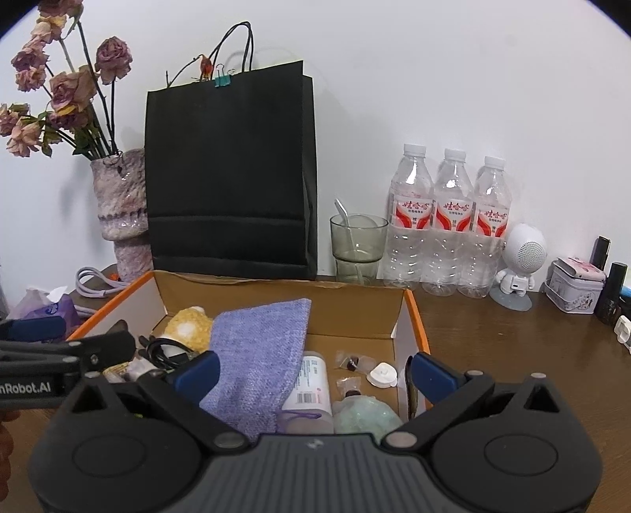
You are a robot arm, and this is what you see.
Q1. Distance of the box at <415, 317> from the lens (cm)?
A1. Around 25.9 cm.

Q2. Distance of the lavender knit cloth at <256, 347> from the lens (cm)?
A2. Around 22.9 cm.

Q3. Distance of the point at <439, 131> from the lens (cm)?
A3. Around 37.6 cm.

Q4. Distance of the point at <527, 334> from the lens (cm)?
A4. Around 33.8 cm.

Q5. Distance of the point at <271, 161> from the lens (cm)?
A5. Around 33.3 cm.

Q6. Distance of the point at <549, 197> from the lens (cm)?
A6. Around 37.5 cm.

